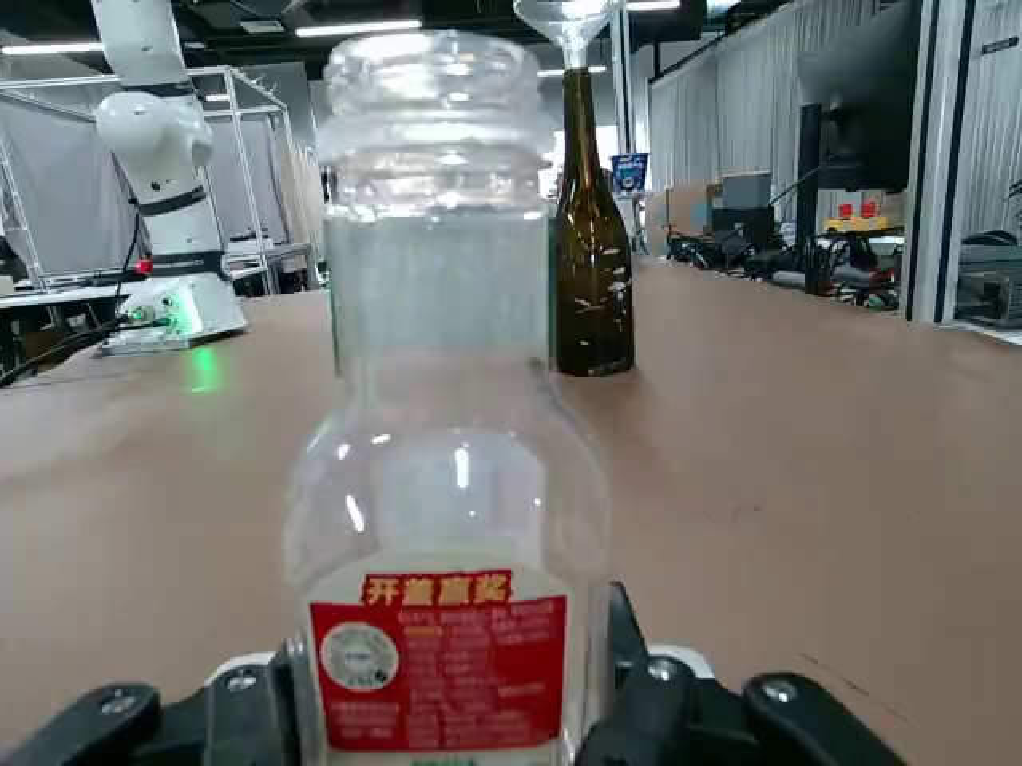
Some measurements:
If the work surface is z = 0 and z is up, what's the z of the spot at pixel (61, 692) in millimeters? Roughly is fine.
0 millimeters
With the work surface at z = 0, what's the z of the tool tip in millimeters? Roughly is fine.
82 millimeters
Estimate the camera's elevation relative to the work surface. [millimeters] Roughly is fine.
177 millimeters
